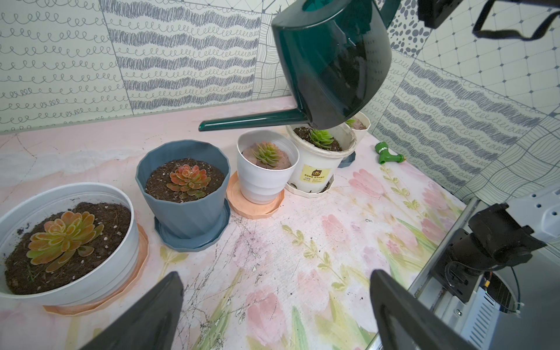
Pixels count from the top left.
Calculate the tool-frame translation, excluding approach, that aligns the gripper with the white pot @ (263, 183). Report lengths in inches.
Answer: 1.0 in left and 4.0 in down.
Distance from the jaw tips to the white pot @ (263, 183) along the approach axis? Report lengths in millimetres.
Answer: Approximately 261 mm.
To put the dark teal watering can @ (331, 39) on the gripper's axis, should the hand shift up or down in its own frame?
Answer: Up.
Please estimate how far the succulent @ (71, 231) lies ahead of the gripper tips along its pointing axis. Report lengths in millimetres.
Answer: Approximately 109 mm.
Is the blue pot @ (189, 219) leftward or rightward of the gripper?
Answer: Left.
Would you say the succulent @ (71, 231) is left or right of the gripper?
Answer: Left.
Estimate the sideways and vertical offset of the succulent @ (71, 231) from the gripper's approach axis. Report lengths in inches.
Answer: 9.3 in left and 2.8 in down.
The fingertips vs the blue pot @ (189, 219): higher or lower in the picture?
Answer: Lower.
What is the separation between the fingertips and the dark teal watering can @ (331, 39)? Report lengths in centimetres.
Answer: Approximately 22.8 cm.
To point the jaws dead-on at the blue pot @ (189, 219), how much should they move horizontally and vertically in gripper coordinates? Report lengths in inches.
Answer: 5.1 in left and 4.2 in down.
